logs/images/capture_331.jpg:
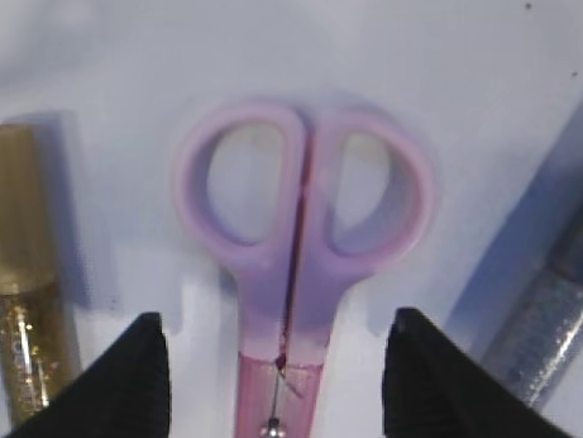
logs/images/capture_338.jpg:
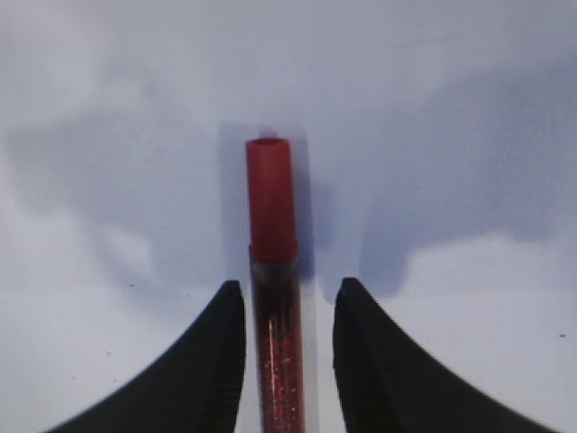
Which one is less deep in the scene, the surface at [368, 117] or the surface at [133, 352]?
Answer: The surface at [368, 117].
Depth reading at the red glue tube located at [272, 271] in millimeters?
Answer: About 119 mm.
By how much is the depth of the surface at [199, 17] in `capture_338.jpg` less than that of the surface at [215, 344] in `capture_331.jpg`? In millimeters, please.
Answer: 27 mm.
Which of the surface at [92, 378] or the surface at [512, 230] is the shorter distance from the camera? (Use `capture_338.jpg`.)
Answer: The surface at [512, 230].
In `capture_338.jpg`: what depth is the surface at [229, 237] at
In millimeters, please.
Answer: About 132 mm.
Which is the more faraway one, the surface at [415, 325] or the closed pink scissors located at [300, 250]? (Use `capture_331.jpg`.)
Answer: The closed pink scissors located at [300, 250].
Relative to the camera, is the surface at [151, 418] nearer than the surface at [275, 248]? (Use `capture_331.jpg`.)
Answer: Yes.
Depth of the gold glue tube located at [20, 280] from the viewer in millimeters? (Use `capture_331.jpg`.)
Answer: About 124 mm.
